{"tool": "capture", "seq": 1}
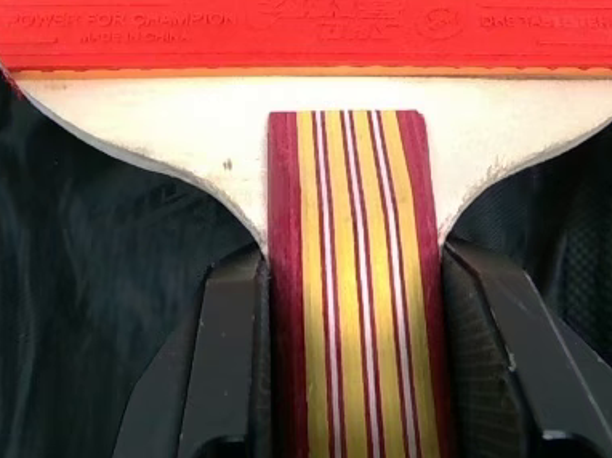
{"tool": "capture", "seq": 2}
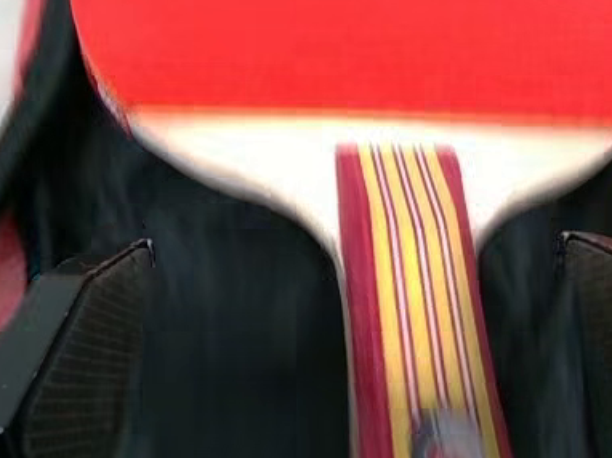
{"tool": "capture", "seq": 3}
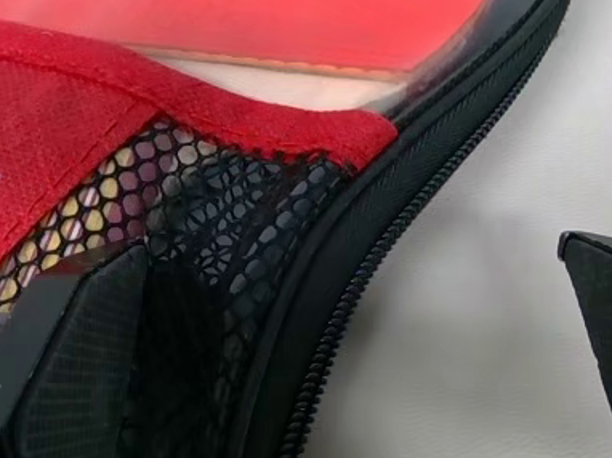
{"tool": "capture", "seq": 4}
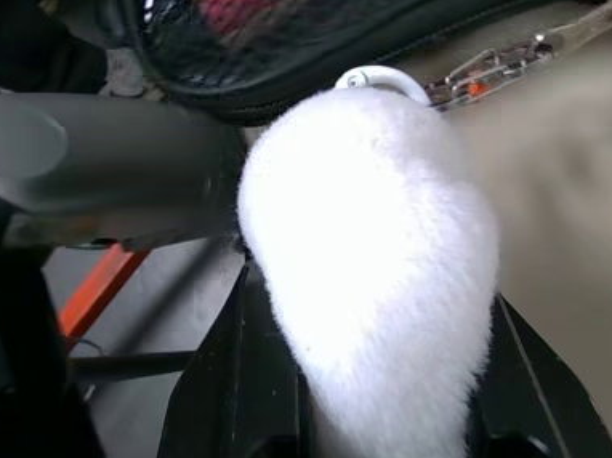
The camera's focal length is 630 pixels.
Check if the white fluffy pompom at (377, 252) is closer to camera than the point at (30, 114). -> yes
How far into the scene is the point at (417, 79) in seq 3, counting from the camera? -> about 12.2 cm
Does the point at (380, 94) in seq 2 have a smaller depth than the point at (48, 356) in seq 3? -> no
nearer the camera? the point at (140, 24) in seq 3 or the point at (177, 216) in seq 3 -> the point at (177, 216) in seq 3
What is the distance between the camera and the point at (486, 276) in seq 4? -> about 7.1 cm
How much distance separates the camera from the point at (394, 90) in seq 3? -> about 12.2 cm
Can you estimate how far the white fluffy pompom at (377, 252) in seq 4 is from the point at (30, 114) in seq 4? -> about 32.1 cm
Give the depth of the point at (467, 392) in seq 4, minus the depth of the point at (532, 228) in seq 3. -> -6.1 cm
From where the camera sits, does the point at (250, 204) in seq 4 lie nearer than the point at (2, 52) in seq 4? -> yes
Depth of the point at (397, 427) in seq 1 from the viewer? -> about 7.7 cm
